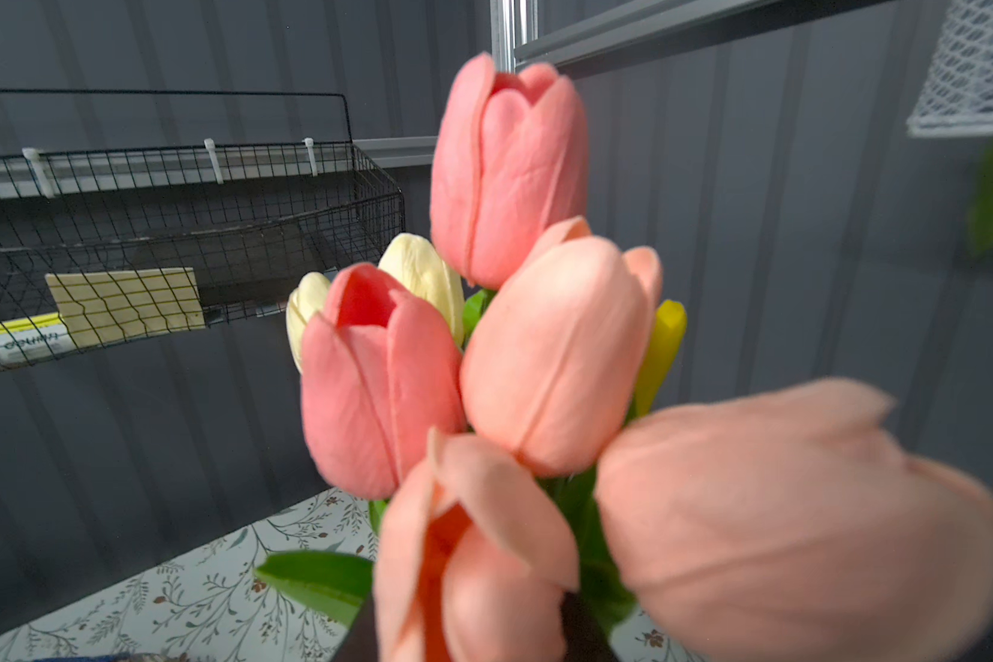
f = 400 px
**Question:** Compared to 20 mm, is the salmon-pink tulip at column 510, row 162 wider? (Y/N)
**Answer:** Y

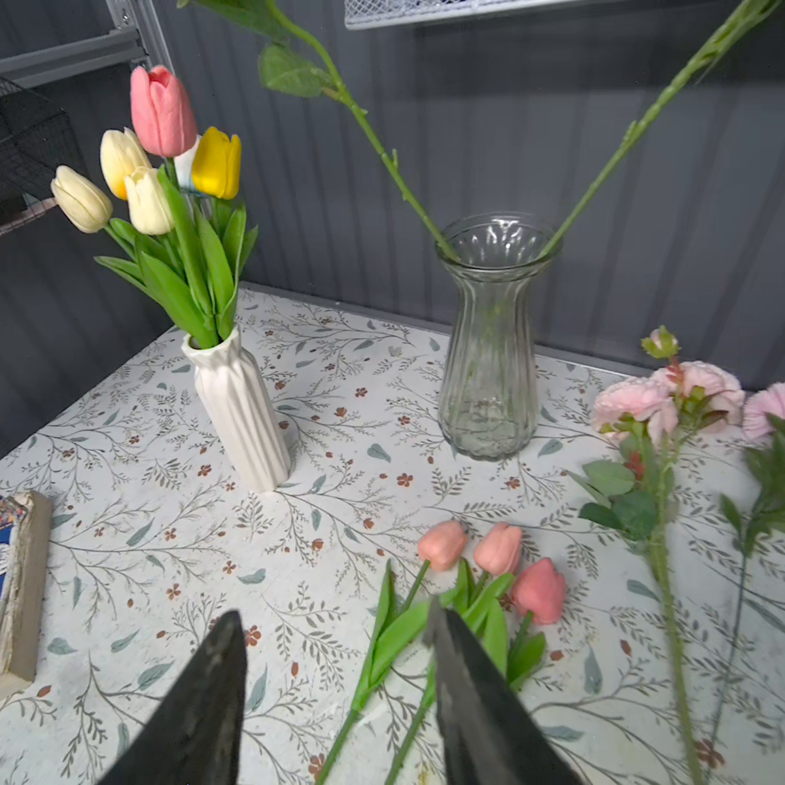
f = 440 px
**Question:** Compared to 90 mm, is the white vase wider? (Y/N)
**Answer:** N

